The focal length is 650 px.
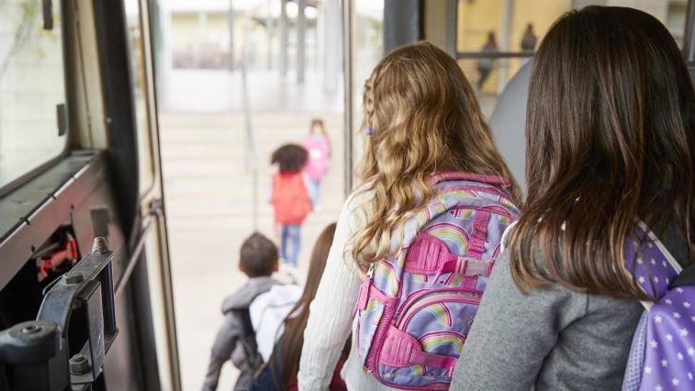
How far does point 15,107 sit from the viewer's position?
1.98m

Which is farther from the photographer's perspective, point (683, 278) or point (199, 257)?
point (199, 257)

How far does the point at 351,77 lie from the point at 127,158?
41.5 inches

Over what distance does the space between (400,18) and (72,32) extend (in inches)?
54.0

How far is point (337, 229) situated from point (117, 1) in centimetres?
164

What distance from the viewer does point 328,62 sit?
6.78 m

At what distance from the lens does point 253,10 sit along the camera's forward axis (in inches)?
454

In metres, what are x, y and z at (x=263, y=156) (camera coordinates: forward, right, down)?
(10.76, -1.41, -0.65)

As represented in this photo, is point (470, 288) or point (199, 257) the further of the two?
point (199, 257)

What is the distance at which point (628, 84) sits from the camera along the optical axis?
1.02 metres

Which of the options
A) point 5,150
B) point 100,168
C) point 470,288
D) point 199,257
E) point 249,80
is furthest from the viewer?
point 249,80

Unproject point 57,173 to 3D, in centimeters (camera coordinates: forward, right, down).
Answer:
(215, -96, -7)

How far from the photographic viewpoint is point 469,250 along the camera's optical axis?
141 centimetres

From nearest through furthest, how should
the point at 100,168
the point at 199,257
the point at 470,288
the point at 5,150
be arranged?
the point at 470,288 → the point at 5,150 → the point at 100,168 → the point at 199,257

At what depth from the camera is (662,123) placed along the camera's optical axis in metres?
1.03

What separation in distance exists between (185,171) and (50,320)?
31.9 feet

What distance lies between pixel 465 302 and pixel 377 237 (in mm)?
237

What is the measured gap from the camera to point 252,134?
11169 mm

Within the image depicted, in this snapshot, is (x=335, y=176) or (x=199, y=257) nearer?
(x=199, y=257)

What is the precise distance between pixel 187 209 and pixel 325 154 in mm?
2258

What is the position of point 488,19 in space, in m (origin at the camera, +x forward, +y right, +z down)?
(3.06, 0.67, -0.83)

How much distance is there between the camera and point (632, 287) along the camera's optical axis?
3.04 feet

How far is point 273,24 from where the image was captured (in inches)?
291
